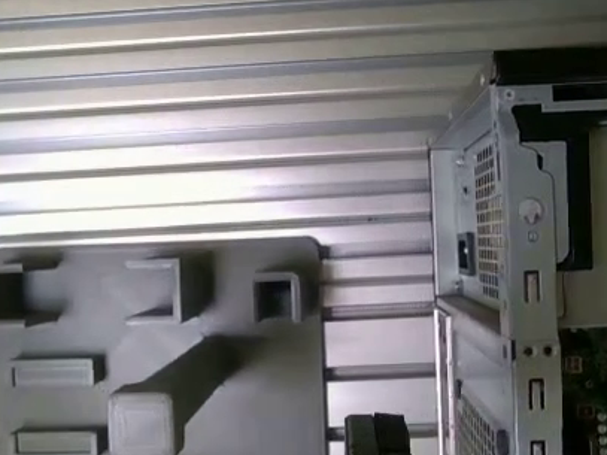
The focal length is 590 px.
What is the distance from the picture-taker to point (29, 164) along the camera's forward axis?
393mm

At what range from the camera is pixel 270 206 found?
0.380 m

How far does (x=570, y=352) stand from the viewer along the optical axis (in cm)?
35.3

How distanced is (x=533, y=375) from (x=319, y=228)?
19.6 centimetres

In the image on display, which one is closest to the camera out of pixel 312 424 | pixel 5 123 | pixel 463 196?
pixel 463 196

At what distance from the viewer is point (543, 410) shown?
20.1cm

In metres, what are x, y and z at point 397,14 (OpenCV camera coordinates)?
(0.059, -0.134, 0.375)

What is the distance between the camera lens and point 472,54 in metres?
0.371

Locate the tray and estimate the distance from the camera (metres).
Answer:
(282,385), 0.372 metres

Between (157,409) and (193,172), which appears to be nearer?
(157,409)

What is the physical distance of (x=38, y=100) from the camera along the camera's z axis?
393mm

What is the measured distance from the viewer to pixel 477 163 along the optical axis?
0.980 feet

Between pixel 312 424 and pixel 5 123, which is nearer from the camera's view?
pixel 312 424

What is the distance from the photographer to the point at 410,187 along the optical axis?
1.224 feet

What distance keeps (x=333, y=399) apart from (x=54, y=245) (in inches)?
8.10

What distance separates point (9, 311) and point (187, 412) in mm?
176

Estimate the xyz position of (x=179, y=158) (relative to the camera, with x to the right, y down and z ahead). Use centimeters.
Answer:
(-7.9, -4.4, 38.5)

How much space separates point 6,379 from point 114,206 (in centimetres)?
13.0
